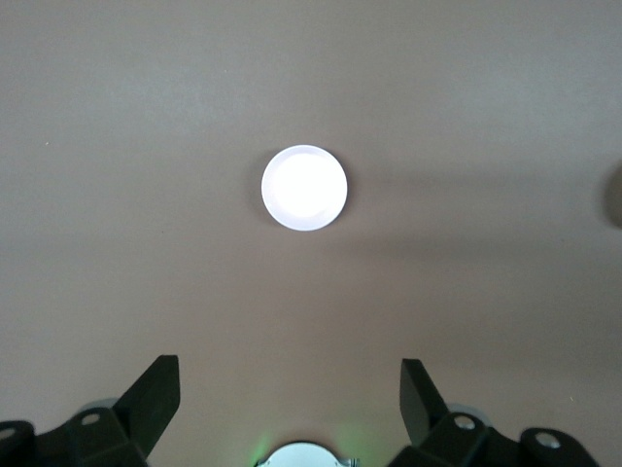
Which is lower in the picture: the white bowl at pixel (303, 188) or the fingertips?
the fingertips
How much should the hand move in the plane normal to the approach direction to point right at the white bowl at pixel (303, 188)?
left: 6mm; up: 101mm
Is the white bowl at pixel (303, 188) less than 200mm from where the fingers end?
nope
